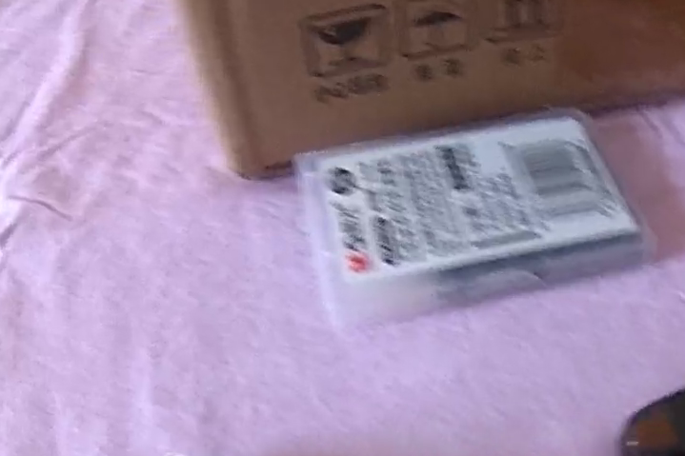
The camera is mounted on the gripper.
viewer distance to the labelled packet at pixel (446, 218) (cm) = 18.4
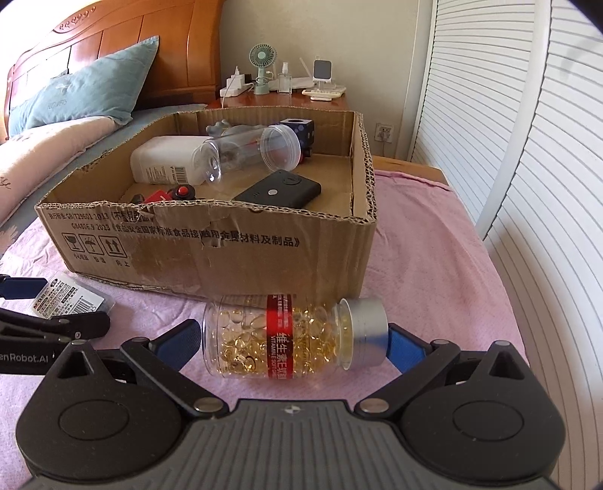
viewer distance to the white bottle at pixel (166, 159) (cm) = 25.7
